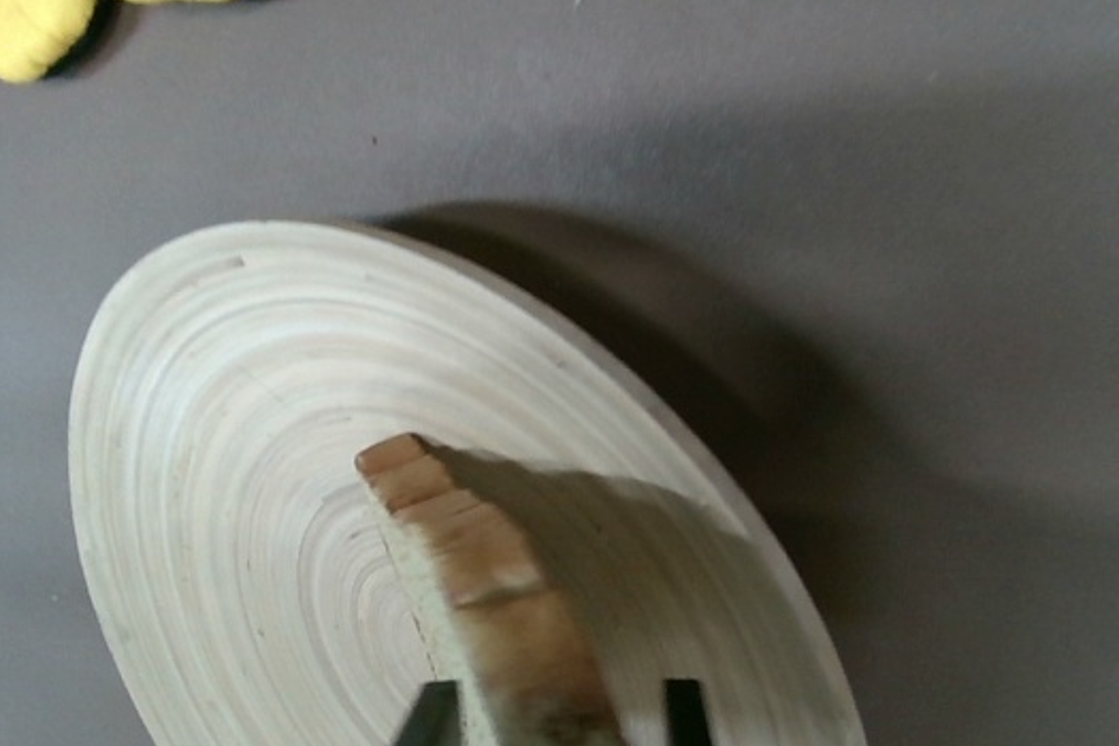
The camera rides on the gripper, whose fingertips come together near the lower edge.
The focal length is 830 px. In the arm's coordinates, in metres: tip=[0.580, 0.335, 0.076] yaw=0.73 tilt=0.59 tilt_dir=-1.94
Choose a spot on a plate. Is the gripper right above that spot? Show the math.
Plate: pixel (258, 350)
Going straight down, the gripper lands at: (666, 605)
Offset right in the picture: about -0.135 m
Offset up in the picture: about 0.047 m
Picture right, in the arm's axes = (cos(yaw), sin(yaw)) = (cos(0.73), sin(0.73)) = (0.745, 0.667)
Picture up, in the arm's axes = (-sin(yaw), cos(yaw)) = (-0.667, 0.745)
Move = offset right * picture right + offset up * picture up = -0.135 * (0.745, 0.667) + 0.047 * (-0.667, 0.745) = (-0.132, -0.055) m
Goal = tip + move = (0.580, 0.335) + (-0.132, -0.055) = (0.448, 0.280) m
Distance to move = sqrt((-0.132)^2 + (-0.055)^2) = 0.143 m
Lined up (within 0.02 m)? 0.143 >= 0.02, so no
